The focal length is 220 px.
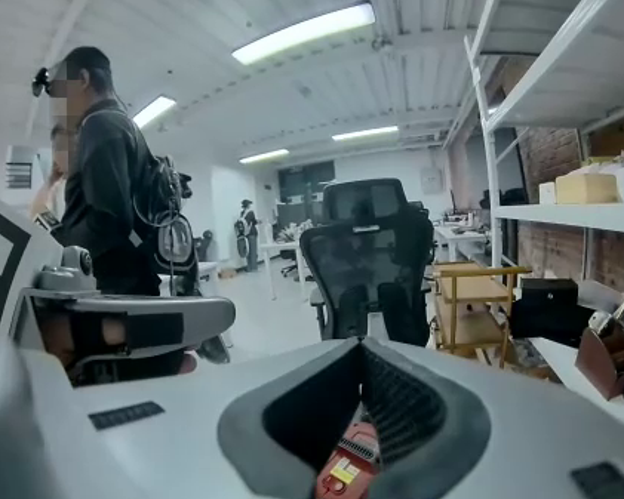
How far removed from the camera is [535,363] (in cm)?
59.3

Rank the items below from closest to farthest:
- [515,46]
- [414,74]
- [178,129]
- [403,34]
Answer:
[515,46], [403,34], [414,74], [178,129]

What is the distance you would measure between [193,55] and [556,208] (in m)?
3.08

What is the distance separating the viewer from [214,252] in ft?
14.99

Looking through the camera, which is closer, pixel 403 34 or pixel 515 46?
pixel 515 46

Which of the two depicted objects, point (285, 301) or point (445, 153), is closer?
point (285, 301)

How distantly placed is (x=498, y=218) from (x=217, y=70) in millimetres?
3086

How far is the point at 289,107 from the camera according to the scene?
3.22m

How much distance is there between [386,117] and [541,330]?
410.9 cm

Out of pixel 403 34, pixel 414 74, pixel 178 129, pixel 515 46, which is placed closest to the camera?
pixel 515 46

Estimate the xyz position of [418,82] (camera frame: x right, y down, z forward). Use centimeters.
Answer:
(140.8, -237.4, 239.8)

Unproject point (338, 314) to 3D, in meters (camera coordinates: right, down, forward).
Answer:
(0.109, 0.283, 0.954)

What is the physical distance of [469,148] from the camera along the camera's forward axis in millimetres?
1646

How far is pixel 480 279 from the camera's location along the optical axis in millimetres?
876

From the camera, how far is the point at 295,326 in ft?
7.30

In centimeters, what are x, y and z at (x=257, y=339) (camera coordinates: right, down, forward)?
(-52.1, 83.1, 205.5)

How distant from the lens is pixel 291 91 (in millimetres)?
2743

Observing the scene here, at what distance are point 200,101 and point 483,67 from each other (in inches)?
142.76

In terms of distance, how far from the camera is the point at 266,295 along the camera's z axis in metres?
3.30

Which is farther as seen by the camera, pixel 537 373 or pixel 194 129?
pixel 194 129

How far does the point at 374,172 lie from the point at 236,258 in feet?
11.08

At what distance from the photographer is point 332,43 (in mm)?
1783

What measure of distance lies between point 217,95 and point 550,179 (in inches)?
148.37
